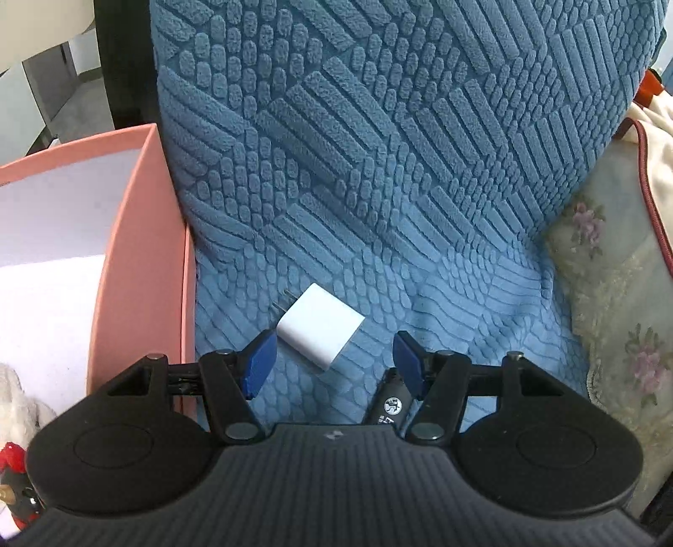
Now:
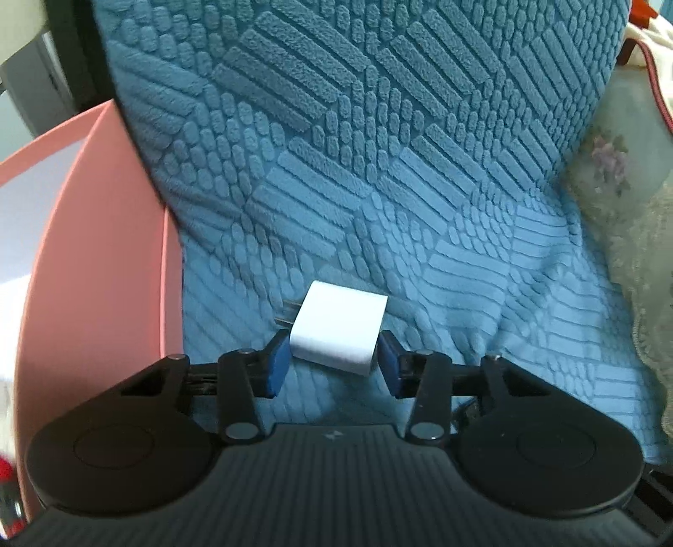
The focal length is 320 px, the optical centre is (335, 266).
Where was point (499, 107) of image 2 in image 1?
[496, 175]
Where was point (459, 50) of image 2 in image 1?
[473, 125]
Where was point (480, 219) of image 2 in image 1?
[464, 265]
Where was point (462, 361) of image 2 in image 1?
hidden
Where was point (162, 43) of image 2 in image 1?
[214, 81]
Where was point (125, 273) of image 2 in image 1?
[161, 291]
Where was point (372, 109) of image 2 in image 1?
[391, 170]
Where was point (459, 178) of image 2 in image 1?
[449, 230]
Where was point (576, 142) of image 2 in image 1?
[560, 207]
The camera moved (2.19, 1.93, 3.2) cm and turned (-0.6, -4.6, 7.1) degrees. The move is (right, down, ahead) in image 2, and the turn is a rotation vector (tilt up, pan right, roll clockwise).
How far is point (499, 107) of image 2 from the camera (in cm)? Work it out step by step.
Match in image 1: (496, 175)
Lens distortion: too large to triangulate
Depth by eye ≈ 18.1 cm
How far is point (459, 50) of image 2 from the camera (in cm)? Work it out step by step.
Match in image 1: (473, 125)
Lens distortion: too large to triangulate
Depth by eye ≈ 14.7 cm
